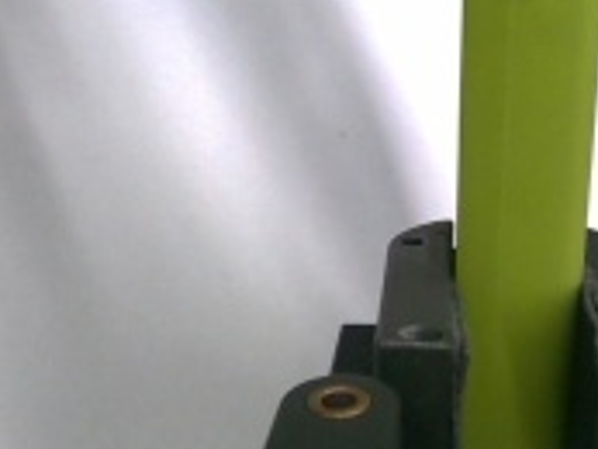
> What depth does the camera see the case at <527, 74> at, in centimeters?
I'd estimate 7.5 centimeters.
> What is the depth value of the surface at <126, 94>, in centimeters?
Close to 17.8 centimeters.
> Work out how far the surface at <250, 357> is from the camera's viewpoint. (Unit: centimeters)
Close to 16.3 centimeters.
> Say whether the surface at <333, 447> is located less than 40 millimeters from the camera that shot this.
nope
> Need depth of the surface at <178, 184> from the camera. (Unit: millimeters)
Its depth is about 174 millimeters.
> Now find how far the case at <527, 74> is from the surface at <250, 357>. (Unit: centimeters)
Around 10.4 centimeters.
